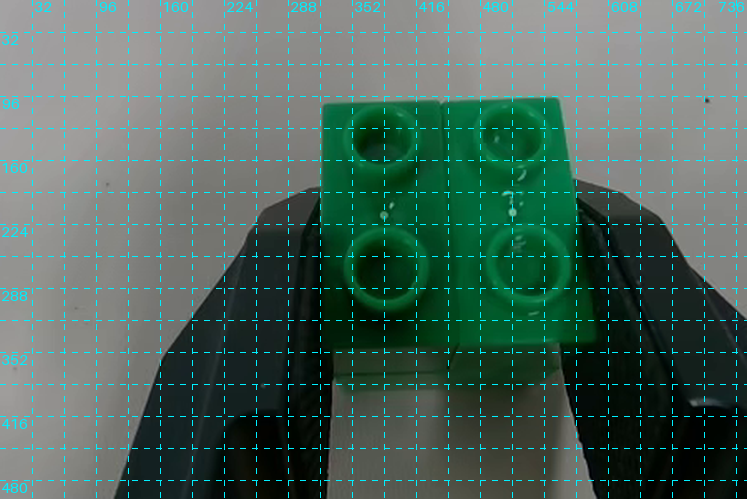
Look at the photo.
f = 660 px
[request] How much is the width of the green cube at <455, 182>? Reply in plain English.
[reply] The true width of the green cube at <455, 182> is 32 mm.
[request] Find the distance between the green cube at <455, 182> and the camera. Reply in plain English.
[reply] The distance from the camera to the green cube at <455, 182> is 83 mm.
